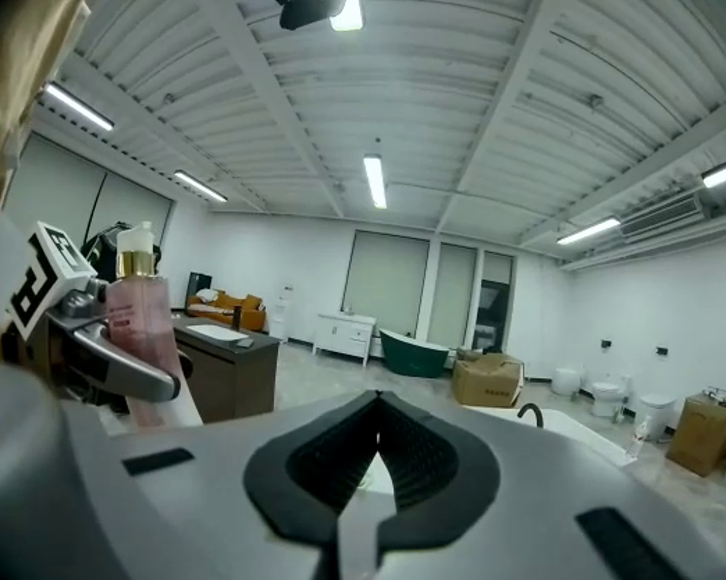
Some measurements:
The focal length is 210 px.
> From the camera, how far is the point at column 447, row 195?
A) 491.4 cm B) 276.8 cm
B
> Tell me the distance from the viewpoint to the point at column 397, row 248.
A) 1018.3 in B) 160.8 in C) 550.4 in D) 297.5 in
B
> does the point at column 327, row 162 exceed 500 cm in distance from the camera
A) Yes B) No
B
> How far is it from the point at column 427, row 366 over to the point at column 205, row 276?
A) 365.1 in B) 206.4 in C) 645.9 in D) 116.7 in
B
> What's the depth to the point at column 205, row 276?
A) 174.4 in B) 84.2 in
A
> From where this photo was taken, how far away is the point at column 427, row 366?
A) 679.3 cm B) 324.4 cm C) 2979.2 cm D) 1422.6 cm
B
